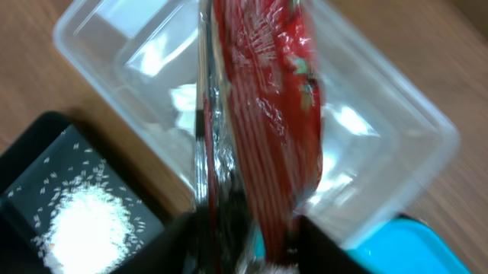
To be level with the tub at column 396, row 144, the gripper must still advance 0.178 m.
For the fingertips to be even with the black tray at column 42, row 183, the arm must advance 0.194 m.
Relative to the gripper, the tub at column 396, row 144 is on the right.
With the gripper as reference, the black tray at column 42, row 183 sits to the left.
